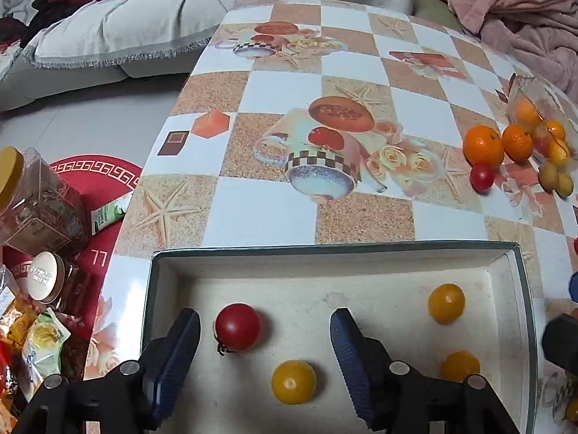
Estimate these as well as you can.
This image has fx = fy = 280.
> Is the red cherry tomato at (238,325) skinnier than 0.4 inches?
No.
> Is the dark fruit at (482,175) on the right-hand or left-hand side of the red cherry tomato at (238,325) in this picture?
Right.
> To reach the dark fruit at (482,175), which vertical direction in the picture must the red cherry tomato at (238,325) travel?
Up.
